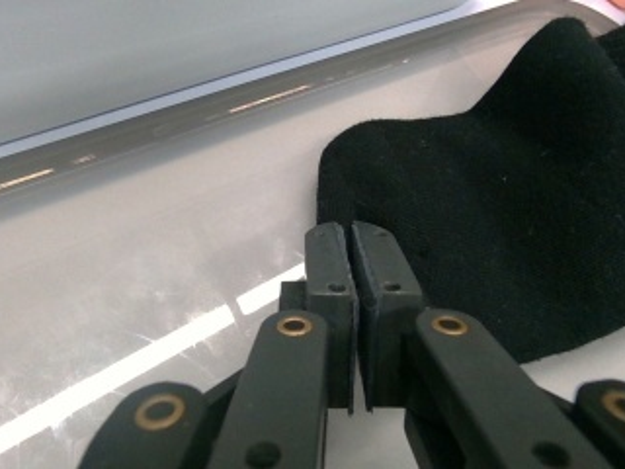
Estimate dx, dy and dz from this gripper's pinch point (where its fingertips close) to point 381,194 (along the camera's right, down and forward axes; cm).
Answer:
(1.3, -1.9, 0.7)

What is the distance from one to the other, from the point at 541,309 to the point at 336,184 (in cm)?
6.3

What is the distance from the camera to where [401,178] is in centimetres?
12.6

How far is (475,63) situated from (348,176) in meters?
0.090

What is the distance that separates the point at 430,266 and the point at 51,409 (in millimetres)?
97

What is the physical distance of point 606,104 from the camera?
0.420ft

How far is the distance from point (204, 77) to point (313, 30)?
4.2 cm

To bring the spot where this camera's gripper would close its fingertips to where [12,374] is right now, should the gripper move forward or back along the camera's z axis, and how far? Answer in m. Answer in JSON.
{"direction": "back", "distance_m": 0.018}

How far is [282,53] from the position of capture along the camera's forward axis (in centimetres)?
15.0

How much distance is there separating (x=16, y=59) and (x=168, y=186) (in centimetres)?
4.8

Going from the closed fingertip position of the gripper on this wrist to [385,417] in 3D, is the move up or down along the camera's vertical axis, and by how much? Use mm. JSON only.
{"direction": "down", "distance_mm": 35}

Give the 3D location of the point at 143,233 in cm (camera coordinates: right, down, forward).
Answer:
(-4.7, 0.0, 11.7)

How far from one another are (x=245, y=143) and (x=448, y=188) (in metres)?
0.065

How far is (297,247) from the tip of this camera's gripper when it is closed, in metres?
0.014

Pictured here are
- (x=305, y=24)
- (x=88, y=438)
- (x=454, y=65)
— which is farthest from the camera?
(x=454, y=65)

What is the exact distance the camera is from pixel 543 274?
4.60 inches

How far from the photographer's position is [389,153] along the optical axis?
0.132 m

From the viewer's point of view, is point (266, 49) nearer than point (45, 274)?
No

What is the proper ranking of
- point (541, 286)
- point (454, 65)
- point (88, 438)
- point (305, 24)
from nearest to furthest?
point (88, 438) < point (541, 286) < point (305, 24) < point (454, 65)

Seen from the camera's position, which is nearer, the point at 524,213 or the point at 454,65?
the point at 524,213

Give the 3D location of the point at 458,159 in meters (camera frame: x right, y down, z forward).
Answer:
(0.047, -0.024, 0.138)

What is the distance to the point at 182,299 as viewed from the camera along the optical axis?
0.362 ft

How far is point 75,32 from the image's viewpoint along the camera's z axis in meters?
0.102

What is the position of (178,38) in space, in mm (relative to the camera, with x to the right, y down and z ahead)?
(-38, -56, 120)

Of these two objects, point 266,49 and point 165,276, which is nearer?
point 165,276

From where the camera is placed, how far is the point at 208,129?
5.38 inches

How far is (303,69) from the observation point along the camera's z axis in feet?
0.506
